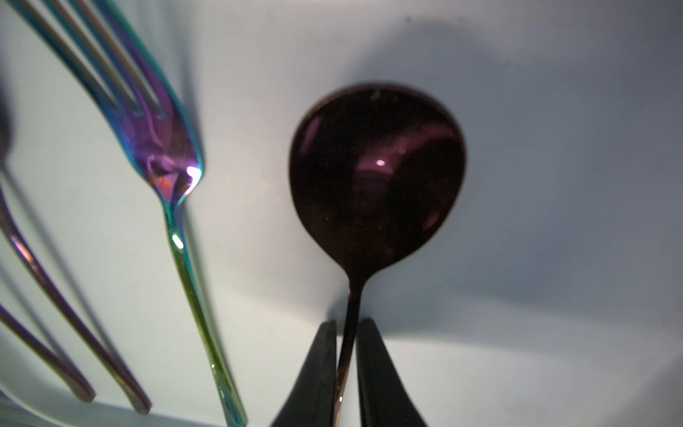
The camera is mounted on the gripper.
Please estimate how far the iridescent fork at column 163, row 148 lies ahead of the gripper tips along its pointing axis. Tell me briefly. Around 0.005 meters forward.
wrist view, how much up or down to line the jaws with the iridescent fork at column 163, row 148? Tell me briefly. 0.071 meters up relative to the gripper axis.
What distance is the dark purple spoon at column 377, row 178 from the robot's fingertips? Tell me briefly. That's about 0.065 meters.
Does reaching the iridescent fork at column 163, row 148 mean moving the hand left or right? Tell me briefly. Left, no doubt.
